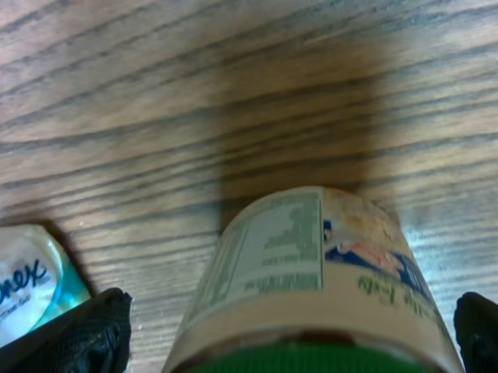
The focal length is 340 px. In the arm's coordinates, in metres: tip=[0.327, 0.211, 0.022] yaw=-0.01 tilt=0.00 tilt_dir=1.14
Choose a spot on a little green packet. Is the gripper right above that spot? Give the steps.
Little green packet: pixel (28, 286)
Spot straight below the gripper: (300, 251)
Offset right in the image ≈ -0.084 m
Offset up in the image ≈ -0.001 m
Image right, in the arm's axes = (cos(yaw), sin(yaw)) = (cos(-0.01), sin(-0.01)) = (1.000, -0.010)
Image up, in the arm's axes = (-sin(yaw), cos(yaw)) = (0.010, 1.000)
Move = offset right · image right + offset up · image up = -0.084 · (1.000, -0.010) + (-0.001) · (0.010, 1.000) = (-0.084, 0.000) m
New position = tip + move = (0.327, 0.211) + (-0.084, 0.000) = (0.243, 0.211) m
Distance to move = √((-0.084)² + 0.000²) = 0.084 m
Lined up (within 0.02 m)? 0.084 ≥ 0.02, so no
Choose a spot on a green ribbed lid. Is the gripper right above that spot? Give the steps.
Green ribbed lid: pixel (291, 357)
Spot straight below the gripper: (300, 251)
Offset right in the image ≈ -0.001 m
Offset up in the image ≈ 0.024 m (as if seen from straight overhead; perspective puts the point's pixel below the landing spot)
Image right, in the arm's axes = (cos(yaw), sin(yaw)) = (cos(-0.01), sin(-0.01)) = (1.000, -0.010)
Image up, in the arm's axes = (-sin(yaw), cos(yaw)) = (0.010, 1.000)
Move = offset right · image right + offset up · image up = -0.001 · (1.000, -0.010) + 0.024 · (0.010, 1.000) = (-0.001, 0.024) m
New position = tip + move = (0.327, 0.211) + (-0.001, 0.024) = (0.326, 0.235) m
Distance to move = √((-0.001)² + 0.024²) = 0.024 m
Lined up (within 0.02 m)? 0.024 ≥ 0.02, so no
